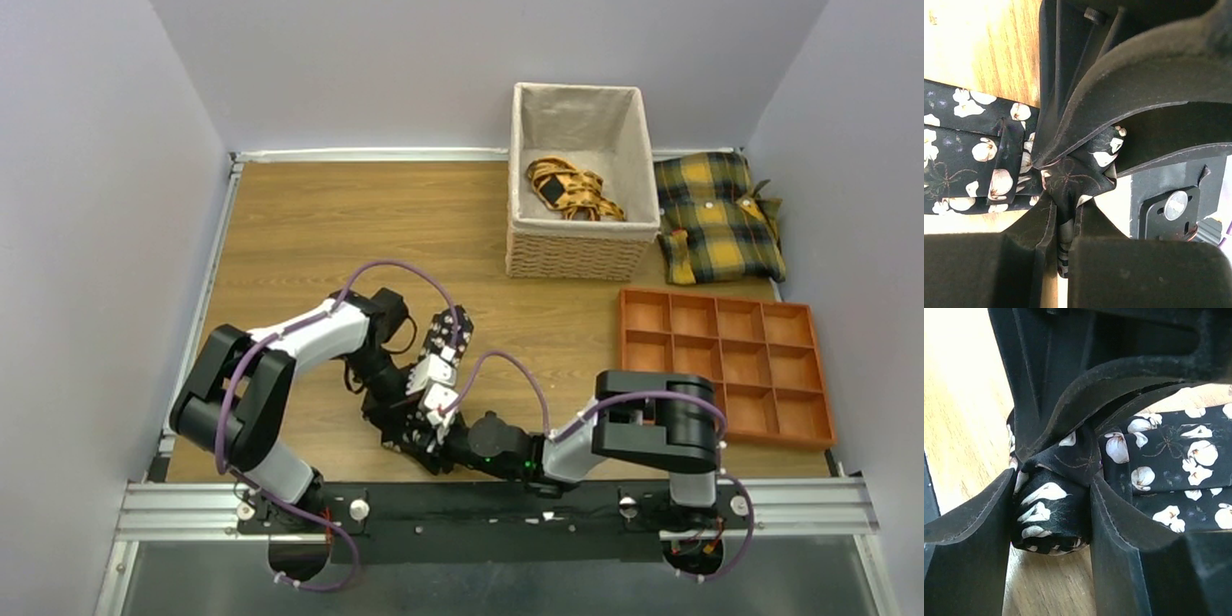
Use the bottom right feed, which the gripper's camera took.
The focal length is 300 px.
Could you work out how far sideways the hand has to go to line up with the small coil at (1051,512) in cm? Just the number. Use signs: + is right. +0.3
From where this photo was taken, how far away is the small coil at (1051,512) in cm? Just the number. 11.2
